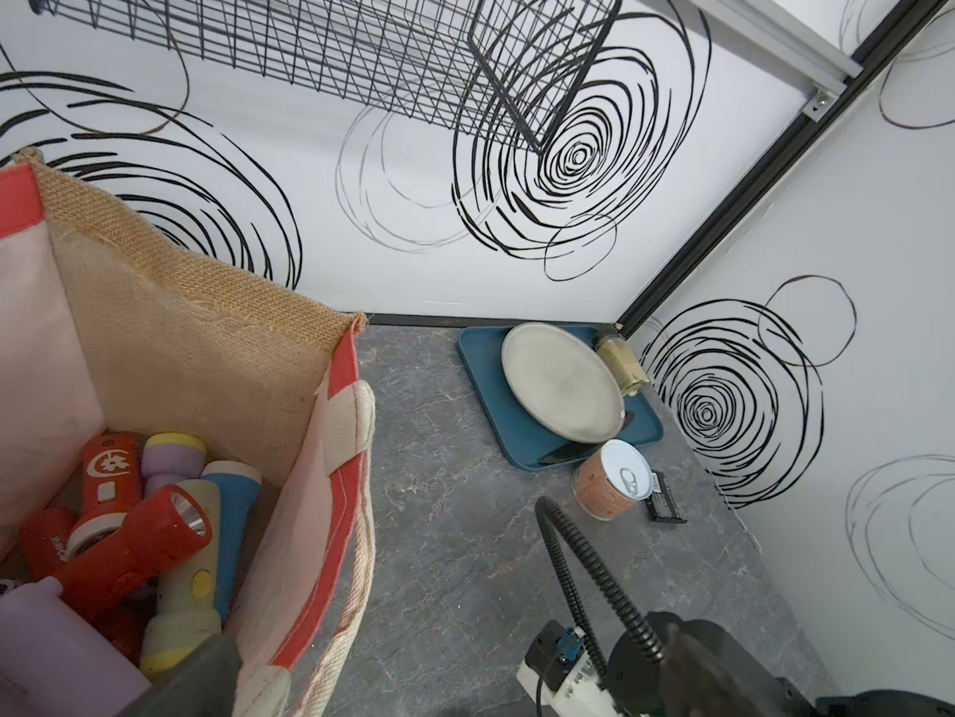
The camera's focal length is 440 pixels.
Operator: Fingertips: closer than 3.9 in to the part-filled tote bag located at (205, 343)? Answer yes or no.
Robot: No.
